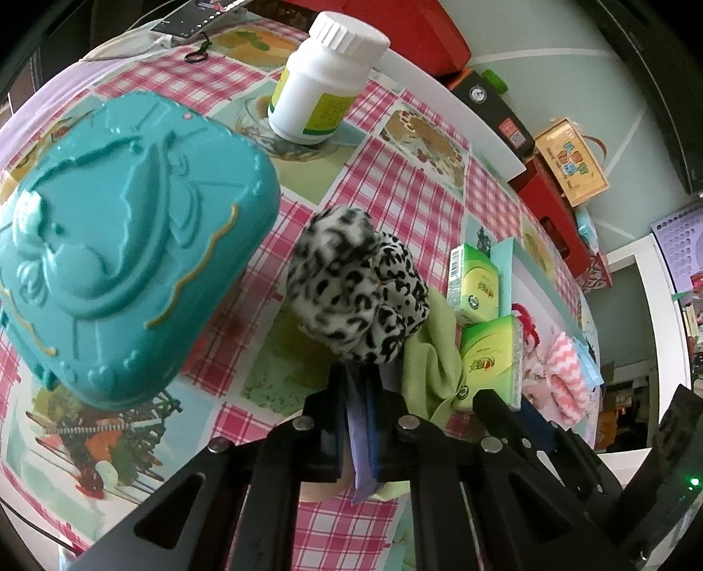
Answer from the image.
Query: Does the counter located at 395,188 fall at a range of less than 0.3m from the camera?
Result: Yes
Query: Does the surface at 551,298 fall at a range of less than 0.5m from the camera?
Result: Yes
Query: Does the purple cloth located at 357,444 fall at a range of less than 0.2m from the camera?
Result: Yes
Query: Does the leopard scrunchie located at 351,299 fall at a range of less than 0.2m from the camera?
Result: Yes
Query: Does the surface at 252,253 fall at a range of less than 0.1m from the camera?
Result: Yes
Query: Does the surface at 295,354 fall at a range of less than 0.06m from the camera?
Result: No
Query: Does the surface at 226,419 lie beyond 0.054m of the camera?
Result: Yes
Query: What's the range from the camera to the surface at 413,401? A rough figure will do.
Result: In this image, the depth of the surface at 413,401 is roughly 0.13m.
